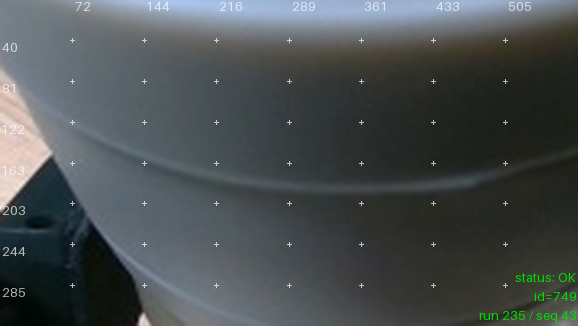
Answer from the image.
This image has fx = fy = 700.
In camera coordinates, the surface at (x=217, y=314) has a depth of 2.5 inches.
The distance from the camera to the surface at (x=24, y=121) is 8.4 inches.
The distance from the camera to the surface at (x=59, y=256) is 2.8 inches.
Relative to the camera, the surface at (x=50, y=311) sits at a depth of 2.9 inches.
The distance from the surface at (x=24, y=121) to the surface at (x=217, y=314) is 6.7 inches.
